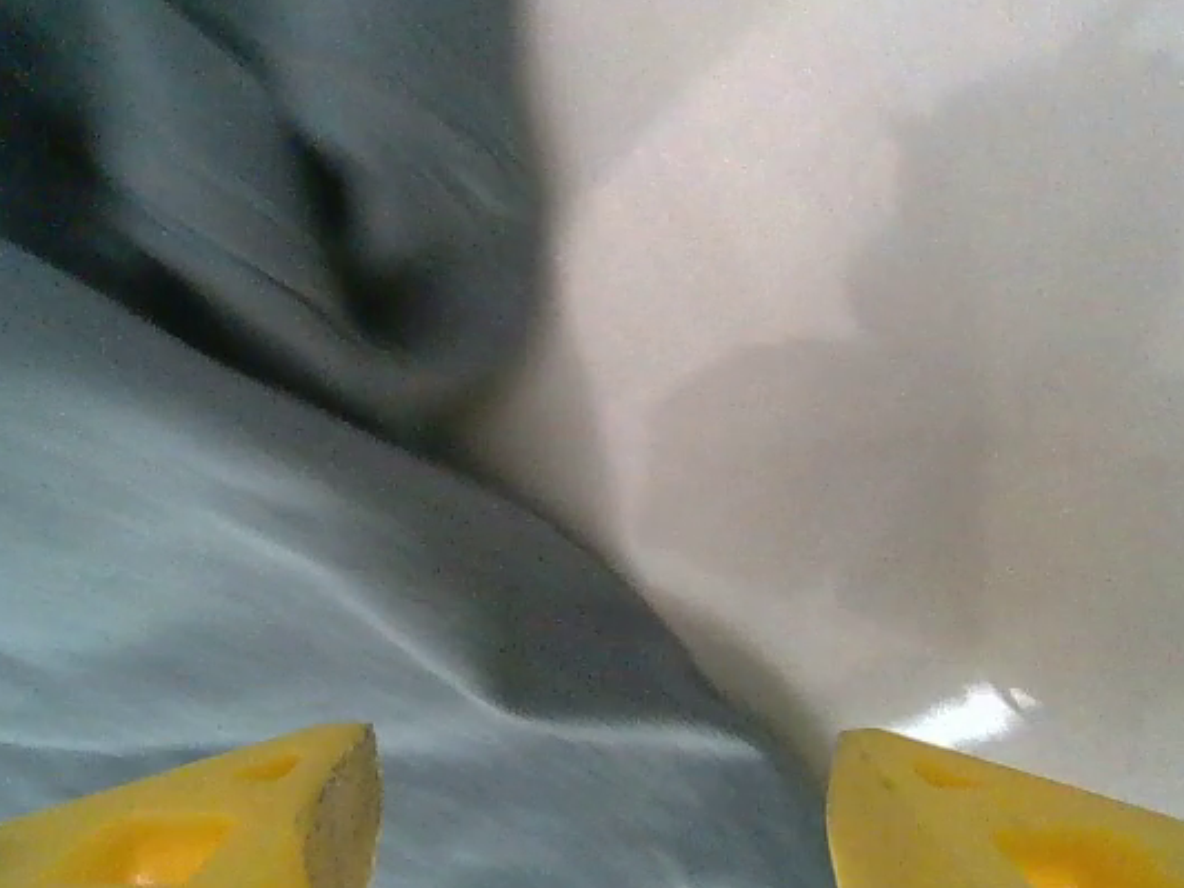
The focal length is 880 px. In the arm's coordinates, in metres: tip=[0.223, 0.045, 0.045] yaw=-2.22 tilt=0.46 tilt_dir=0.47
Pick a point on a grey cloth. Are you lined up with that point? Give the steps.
Grey cloth: pixel (161, 562)
Spot straight below the gripper: (700, 640)
Gap right in the image ≈ -0.074 m
Gap up in the image ≈ 0.008 m
Image right, in the arm's axes = (cos(yaw), sin(yaw)) = (cos(-2.22), sin(-2.22)) = (-0.605, -0.797)
Image up, in the arm's axes = (-sin(yaw), cos(yaw)) = (0.797, -0.605)
Move = gap right * image right + gap up * image up = -0.074 * (-0.605, -0.797) + 0.008 * (0.797, -0.605) = (0.051, 0.054) m
New position = tip + move = (0.223, 0.045) + (0.051, 0.054) = (0.274, 0.099) m
Length of the move = sqrt(0.051^2 + 0.054^2) = 0.074 m
Lined up (within 0.02 m)? 0.074 >= 0.02, so no
